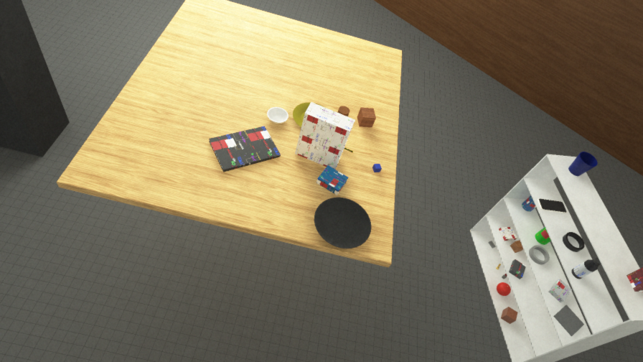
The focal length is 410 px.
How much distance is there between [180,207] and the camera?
122.2cm

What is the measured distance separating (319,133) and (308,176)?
160mm

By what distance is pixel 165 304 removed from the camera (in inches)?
76.96

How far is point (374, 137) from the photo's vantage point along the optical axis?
61.91 inches

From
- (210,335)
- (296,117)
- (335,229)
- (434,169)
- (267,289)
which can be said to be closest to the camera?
(335,229)

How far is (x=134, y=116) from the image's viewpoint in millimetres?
1386

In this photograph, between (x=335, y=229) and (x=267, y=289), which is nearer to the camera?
(x=335, y=229)

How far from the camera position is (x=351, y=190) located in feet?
4.580

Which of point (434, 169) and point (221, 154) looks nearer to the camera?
point (221, 154)

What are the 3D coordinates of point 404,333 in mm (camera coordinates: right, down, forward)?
(430, 792, 2120)

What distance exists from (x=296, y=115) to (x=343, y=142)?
295 mm

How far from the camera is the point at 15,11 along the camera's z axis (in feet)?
5.939

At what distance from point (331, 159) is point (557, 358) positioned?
1.612 m

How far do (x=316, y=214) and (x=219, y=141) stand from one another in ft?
1.379

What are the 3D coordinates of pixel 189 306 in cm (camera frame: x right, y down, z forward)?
(-63.6, 60.5, 197.3)

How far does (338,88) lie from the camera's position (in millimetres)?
1698

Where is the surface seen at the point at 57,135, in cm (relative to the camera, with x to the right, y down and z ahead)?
(-152.5, -26.3, 235.4)

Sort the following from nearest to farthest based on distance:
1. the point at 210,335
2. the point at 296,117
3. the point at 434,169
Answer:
the point at 296,117 → the point at 210,335 → the point at 434,169

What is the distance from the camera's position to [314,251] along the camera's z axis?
2.289 meters

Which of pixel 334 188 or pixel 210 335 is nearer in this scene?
pixel 334 188

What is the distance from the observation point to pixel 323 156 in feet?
4.601

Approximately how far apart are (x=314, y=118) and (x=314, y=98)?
37.1 cm

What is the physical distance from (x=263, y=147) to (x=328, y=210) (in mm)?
321
